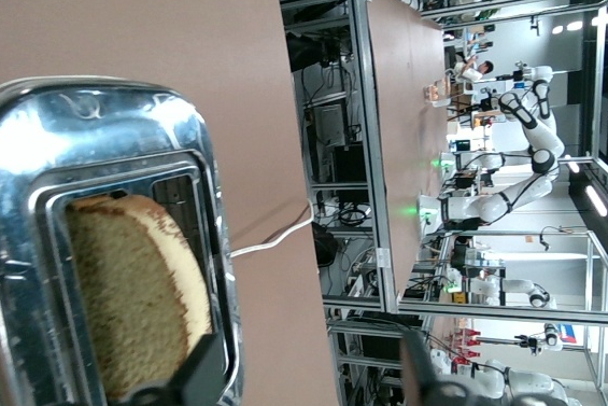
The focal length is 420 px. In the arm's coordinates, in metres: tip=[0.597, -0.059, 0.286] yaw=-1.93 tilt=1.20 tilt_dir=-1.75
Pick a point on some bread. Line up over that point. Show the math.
Bread: pixel (135, 296)
Spot straight below the gripper: (140, 326)
Error right in the image ~ -0.001 m
Error up in the image ~ 0.014 m
Image right, in the arm's axes = (cos(yaw), sin(yaw)) = (cos(-1.93), sin(-1.93)) = (-0.352, -0.936)
Image up, in the arm's axes = (-sin(yaw), cos(yaw)) = (0.936, -0.352)
Move = error right * image right + error up * image up = -0.001 * (-0.352, -0.936) + 0.014 * (0.936, -0.352) = (0.013, -0.004) m
New position = tip + move = (0.597, -0.059) + (0.013, -0.004) = (0.610, -0.063) m
Distance to move = sqrt(0.013**2 + (-0.004)**2) = 0.014 m
Already lined up (within 0.02 m)? 0.014 < 0.02, so yes
